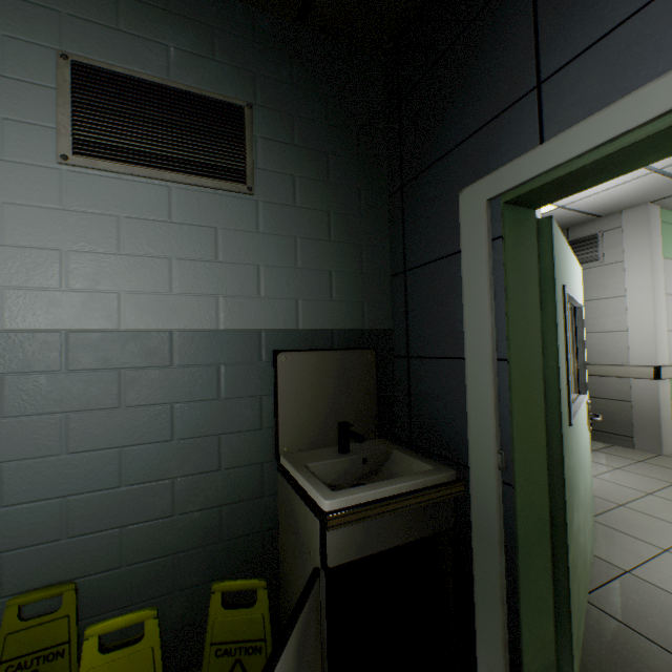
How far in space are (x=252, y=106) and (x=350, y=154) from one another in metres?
0.58

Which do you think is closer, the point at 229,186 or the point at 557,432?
the point at 557,432

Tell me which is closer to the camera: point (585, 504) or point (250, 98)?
point (250, 98)

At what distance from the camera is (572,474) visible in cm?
164

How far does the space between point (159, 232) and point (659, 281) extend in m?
5.90

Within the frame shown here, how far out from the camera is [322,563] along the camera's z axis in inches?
45.8

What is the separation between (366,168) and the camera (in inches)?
78.8

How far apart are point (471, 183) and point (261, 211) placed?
101 centimetres

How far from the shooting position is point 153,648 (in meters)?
1.14

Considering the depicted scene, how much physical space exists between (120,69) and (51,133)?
16.4 inches

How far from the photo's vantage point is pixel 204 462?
5.13ft

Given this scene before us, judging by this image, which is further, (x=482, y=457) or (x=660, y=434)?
(x=660, y=434)

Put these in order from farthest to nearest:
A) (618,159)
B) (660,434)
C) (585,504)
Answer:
(660,434) > (585,504) > (618,159)

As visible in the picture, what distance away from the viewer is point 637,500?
3141mm

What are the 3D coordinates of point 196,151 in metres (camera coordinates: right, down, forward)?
(-0.66, -0.87, 1.59)

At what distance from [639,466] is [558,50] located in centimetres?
472

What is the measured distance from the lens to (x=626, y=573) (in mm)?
2162

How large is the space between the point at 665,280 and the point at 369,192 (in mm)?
5014

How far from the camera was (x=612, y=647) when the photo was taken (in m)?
1.65

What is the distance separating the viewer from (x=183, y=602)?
151 cm

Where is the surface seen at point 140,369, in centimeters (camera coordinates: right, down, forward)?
(-86, 14, 147)

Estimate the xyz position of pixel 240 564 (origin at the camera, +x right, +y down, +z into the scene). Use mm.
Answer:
(-457, 1098, 1615)

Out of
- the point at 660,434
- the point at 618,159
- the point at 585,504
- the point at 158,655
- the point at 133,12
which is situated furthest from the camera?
the point at 660,434
